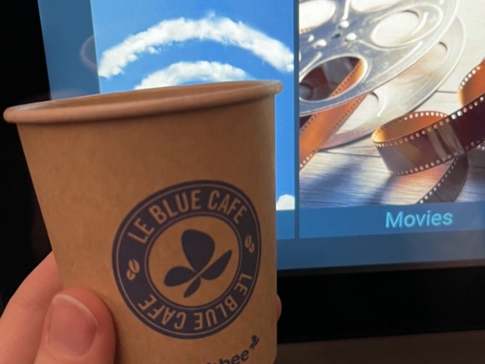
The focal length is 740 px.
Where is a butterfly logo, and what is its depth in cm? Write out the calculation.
Position in the image: (197, 262)
Edges: (184, 295), (212, 238)
Apparent size = sqrt((212 - 184)^2 + (295 - 238)^2) = 64 px
Physical size: about 1.6 cm
Distance from the camera = focal length * physical size / apparent size = 740 * 1.6 / 64 = 18.5 cm
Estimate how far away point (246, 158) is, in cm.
18.9
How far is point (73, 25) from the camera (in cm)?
24.4
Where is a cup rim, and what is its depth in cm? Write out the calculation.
Position in the image: (141, 103)
Edges: (4, 116), (280, 88)
Apparent size = sqrt((280 - 4)^2 + (116 - 88)^2) = 277 px
Physical size: about 6.6 cm
Distance from the camera = focal length * physical size / apparent size = 740 * 6.6 / 277 = 17.6 cm
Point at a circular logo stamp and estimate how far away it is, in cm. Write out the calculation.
Position in the image: (189, 258)
Edges: (153, 328), (226, 183)
Apparent size = sqrt((226 - 153)^2 + (328 - 183)^2) = 162 px
Physical size: about 4.1 cm
Distance from the camera = focal length * physical size / apparent size = 740 * 4.1 / 162 = 18.7 cm
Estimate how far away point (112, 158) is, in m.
0.18
